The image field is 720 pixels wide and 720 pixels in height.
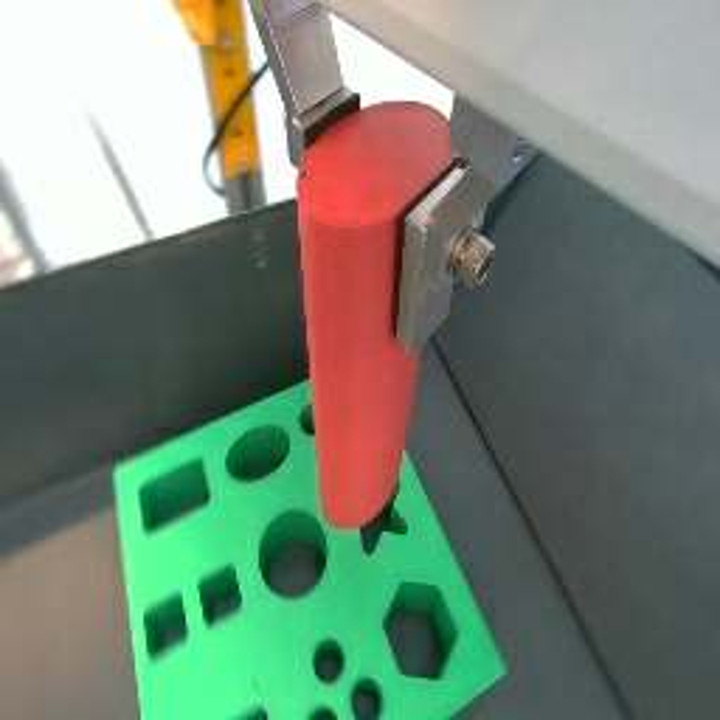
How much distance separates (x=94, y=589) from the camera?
360 millimetres

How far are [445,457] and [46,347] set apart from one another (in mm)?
357

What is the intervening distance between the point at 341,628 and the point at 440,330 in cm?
27.3

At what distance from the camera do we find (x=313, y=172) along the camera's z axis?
133 millimetres

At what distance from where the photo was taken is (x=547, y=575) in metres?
0.382

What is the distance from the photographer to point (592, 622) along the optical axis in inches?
13.93

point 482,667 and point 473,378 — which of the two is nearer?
point 482,667

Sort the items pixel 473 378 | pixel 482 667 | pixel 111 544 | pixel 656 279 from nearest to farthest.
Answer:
pixel 482 667
pixel 656 279
pixel 111 544
pixel 473 378

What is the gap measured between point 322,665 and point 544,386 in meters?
0.266

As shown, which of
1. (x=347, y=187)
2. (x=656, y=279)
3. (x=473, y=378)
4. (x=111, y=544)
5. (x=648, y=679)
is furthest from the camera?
(x=473, y=378)

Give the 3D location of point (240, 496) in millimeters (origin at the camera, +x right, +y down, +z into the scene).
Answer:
(-90, 82, 353)

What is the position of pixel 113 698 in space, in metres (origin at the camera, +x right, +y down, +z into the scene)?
(-0.178, 0.190, 0.325)

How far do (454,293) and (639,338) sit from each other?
185mm

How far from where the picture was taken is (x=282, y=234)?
0.391 meters

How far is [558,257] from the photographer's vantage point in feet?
1.356

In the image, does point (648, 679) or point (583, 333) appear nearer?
point (648, 679)

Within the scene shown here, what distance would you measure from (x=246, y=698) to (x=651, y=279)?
390 mm

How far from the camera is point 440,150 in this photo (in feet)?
0.440

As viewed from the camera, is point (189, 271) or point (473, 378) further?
point (473, 378)

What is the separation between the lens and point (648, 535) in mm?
337

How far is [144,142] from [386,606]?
0.410 m

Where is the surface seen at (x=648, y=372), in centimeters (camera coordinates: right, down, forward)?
(23.9, 0.8, 35.1)

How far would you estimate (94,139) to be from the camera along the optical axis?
0.395 m
